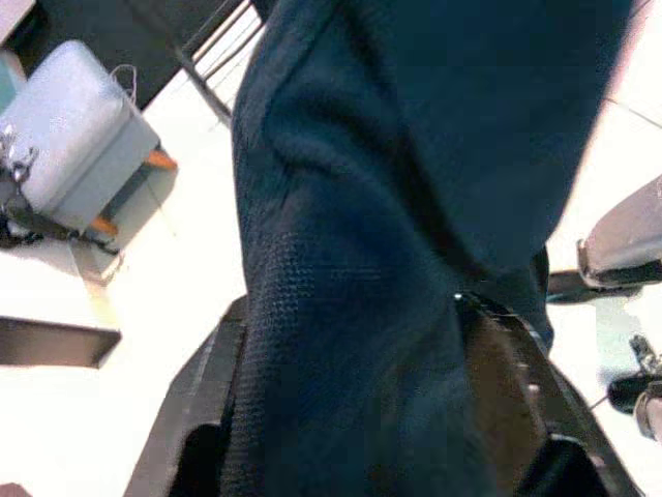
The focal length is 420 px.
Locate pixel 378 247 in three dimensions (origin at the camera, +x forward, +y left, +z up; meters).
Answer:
(0.069, -0.007, 0.000)

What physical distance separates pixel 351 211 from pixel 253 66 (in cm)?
3.5

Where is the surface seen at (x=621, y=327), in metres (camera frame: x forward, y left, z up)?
(0.731, -0.507, -0.141)

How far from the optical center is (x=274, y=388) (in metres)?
0.065

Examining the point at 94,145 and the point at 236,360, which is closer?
the point at 236,360

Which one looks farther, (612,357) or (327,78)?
(612,357)

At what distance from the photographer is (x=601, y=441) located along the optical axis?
6.4 centimetres

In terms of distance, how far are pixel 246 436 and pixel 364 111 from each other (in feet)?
0.182

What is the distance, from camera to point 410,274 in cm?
7.2

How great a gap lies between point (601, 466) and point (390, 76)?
68 mm

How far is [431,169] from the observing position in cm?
7.4

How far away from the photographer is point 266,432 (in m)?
0.064

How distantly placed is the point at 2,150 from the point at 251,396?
139.1 centimetres

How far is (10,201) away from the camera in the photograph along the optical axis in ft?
3.301

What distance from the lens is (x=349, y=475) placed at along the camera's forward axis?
0.072m

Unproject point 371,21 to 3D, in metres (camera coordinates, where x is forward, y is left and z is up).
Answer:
(0.068, -0.006, 0.037)

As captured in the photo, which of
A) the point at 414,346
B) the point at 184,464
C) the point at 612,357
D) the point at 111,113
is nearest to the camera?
the point at 184,464

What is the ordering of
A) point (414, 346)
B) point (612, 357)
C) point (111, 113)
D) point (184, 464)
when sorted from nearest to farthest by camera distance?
point (184, 464) → point (414, 346) → point (612, 357) → point (111, 113)

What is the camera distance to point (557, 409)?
2.68 inches

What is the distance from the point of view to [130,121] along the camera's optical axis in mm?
1097

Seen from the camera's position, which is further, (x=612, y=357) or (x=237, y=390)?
(x=612, y=357)

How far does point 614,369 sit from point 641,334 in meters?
0.074
